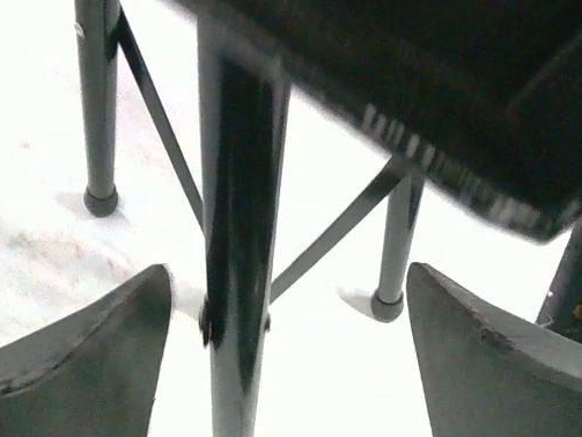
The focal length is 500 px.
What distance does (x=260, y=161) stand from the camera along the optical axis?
0.077m

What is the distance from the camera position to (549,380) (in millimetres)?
72

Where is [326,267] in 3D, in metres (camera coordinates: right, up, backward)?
(0.022, -0.029, -0.299)

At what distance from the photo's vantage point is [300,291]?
0.946 ft

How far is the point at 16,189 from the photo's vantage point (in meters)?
0.297

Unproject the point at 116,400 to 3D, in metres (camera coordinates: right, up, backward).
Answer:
(-0.038, -0.040, -0.109)

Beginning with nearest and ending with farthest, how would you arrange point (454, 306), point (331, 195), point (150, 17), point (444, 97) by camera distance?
point (444, 97), point (454, 306), point (331, 195), point (150, 17)

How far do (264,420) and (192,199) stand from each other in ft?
0.447

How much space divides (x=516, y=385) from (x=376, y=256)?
0.226m

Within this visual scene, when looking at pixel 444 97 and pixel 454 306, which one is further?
pixel 454 306

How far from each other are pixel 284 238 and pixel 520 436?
22.9cm

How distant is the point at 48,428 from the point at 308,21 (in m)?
0.073

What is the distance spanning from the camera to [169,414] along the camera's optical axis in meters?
0.244

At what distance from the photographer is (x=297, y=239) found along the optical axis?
0.306 metres

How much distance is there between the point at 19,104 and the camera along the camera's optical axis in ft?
1.083

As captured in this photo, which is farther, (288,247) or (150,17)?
(150,17)

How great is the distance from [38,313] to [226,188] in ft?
0.734

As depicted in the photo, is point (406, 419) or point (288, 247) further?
point (288, 247)

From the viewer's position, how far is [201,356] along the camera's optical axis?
261 mm

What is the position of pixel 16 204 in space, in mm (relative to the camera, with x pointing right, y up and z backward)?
(-161, 8, -292)

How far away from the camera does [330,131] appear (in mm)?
357

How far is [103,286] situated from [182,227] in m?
0.056

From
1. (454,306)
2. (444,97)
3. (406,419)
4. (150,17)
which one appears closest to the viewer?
(444,97)
